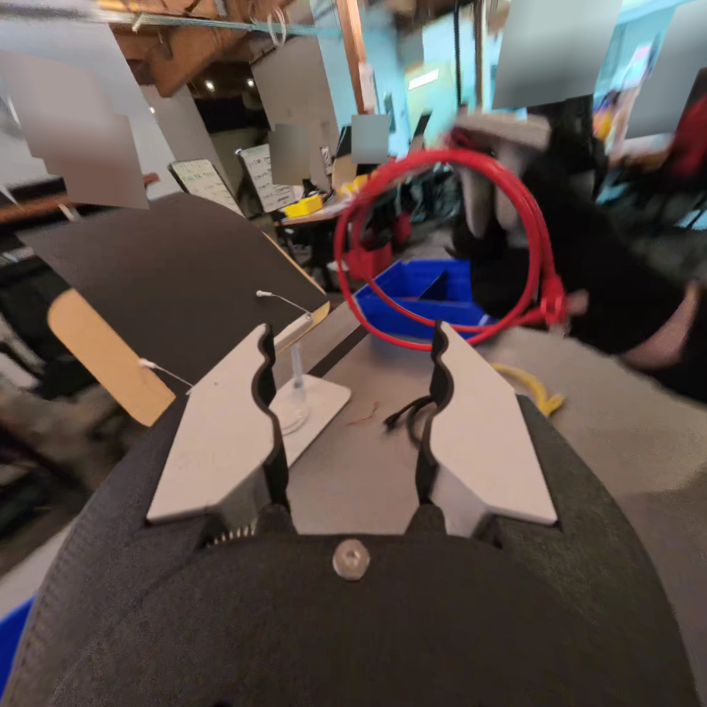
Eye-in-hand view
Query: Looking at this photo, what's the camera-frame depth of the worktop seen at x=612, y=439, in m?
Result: 0.371
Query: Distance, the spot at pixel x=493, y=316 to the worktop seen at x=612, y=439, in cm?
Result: 26.9
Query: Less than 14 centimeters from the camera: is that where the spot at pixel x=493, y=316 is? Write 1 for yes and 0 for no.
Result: 0
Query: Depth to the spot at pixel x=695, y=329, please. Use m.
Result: 0.226
